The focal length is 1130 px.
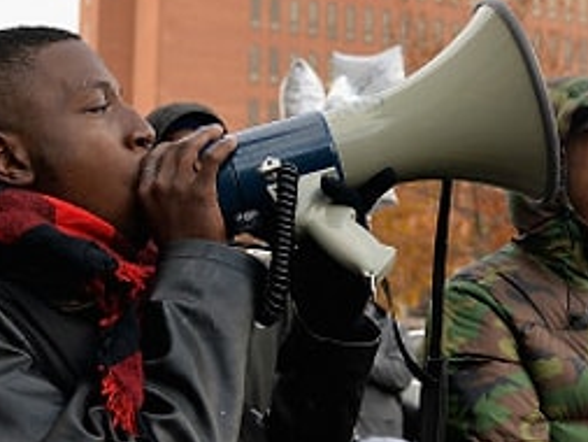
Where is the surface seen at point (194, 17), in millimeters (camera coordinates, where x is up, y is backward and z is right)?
(12205, -68248, -5982)

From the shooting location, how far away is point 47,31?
5.65 ft

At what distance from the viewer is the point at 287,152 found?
1.69 m

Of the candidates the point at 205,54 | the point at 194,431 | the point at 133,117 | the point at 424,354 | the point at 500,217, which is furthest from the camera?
the point at 205,54

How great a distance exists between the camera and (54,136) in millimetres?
1635

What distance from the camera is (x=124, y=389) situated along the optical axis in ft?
4.64

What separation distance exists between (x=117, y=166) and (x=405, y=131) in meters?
0.48

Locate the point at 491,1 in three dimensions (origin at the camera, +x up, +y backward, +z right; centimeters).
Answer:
(39, -199, 35)

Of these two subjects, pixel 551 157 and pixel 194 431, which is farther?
pixel 551 157

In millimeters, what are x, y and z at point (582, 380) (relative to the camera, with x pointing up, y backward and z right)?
(-360, -2519, 651)

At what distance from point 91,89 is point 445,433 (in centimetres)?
113

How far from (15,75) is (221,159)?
1.10 ft

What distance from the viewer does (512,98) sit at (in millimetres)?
1912

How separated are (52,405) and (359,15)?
73.5 meters

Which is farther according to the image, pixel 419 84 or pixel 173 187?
pixel 419 84

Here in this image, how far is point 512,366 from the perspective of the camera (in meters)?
2.52

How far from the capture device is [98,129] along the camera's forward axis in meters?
1.64

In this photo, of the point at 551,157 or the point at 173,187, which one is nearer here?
the point at 173,187

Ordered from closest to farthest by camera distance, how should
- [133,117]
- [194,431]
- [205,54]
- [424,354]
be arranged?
1. [194,431]
2. [133,117]
3. [424,354]
4. [205,54]

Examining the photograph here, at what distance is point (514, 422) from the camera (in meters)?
2.45

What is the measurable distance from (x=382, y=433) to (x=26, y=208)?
3.81 m

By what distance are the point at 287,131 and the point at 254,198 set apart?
138mm

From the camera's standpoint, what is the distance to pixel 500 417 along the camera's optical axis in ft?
8.03
